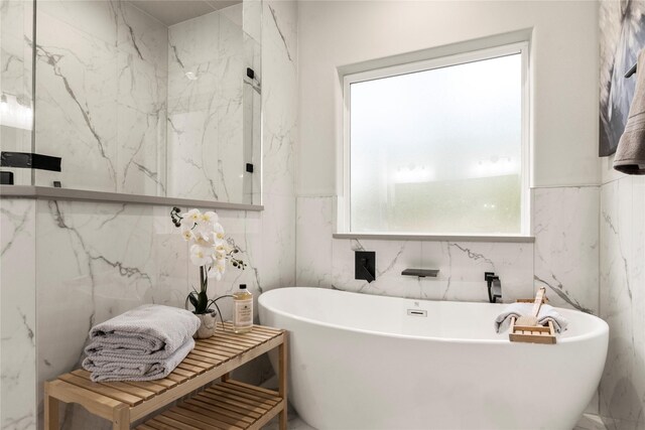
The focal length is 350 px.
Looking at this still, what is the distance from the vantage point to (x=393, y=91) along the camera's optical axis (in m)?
2.44

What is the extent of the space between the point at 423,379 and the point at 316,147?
1637mm

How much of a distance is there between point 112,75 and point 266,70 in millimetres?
1048

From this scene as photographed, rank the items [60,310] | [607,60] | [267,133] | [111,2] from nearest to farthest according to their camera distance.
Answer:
[60,310] → [111,2] → [607,60] → [267,133]

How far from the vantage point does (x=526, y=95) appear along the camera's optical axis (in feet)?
6.74

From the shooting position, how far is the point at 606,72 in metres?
1.69

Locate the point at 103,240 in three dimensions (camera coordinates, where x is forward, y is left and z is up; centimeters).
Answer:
(124, 77, -9)

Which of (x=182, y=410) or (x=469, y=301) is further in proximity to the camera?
(x=469, y=301)

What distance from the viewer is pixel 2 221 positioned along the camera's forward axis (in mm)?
977

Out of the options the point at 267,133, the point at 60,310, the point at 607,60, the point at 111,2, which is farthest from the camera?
the point at 267,133

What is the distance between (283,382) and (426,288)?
1.04 meters

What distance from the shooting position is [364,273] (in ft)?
7.55

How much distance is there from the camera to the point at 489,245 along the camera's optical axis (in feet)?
6.65

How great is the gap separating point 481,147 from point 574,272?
0.87 metres

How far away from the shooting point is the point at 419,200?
2.32 meters

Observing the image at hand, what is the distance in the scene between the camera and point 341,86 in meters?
2.49

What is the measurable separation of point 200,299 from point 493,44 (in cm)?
215

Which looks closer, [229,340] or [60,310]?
[60,310]

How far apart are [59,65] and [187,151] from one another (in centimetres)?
58

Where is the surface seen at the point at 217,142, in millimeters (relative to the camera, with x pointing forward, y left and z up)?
(1908, 570, 393)

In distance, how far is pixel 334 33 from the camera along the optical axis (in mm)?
2443

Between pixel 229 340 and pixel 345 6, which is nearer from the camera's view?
pixel 229 340

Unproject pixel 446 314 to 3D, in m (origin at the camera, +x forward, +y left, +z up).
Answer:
(2.00, -0.71, -0.57)
